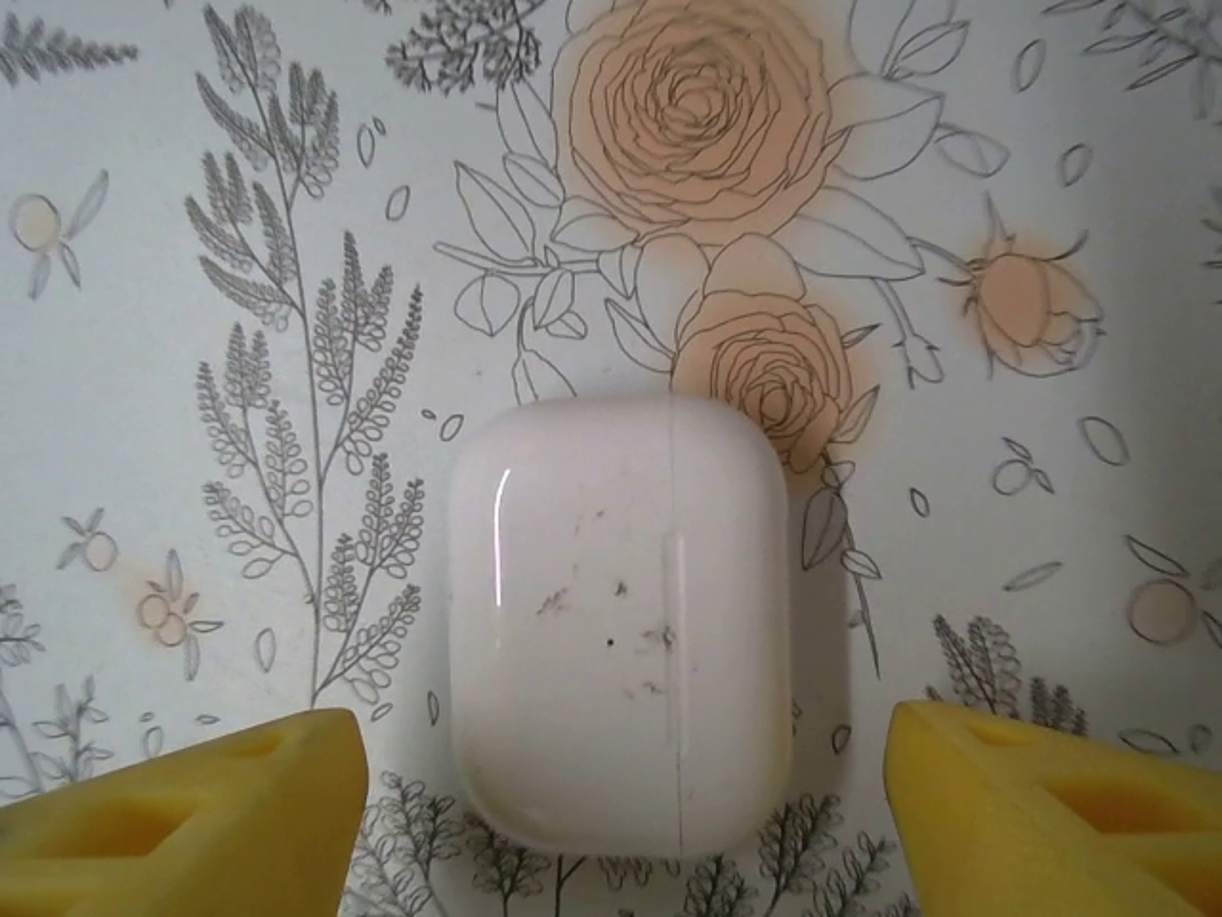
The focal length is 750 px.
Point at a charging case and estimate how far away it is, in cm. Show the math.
Position in the image: (621, 549)
Edge pixels: (614, 399), (624, 855)
Size in pixels = sqrt((624 - 614)^2 + (855 - 399)^2) = 456 px
Real size ≈ 5.7 cm
Depth = focal length * real size / size in pixels = 750 * 5.7 / 456 = 9.4 cm
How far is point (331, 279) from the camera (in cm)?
11.2
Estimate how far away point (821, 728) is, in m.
0.108
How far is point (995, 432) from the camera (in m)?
0.107
